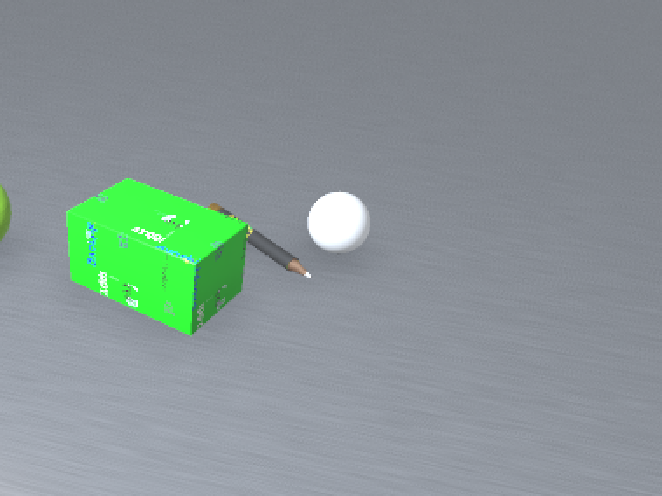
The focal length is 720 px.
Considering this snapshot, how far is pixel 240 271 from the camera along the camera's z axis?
0.588 m

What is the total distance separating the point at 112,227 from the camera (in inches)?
21.04

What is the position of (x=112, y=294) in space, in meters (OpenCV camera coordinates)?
(-0.176, 0.037, 0.564)

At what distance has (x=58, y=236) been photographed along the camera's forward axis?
2.075 ft

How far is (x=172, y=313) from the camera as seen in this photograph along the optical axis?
1.780ft

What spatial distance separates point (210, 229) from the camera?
0.553 m

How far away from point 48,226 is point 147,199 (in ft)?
0.432

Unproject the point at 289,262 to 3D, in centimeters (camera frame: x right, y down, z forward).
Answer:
(-3.8, 1.3, 63.4)

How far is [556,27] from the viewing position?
155.1 cm

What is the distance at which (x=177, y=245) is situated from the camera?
0.527 m

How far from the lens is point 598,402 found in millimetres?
557
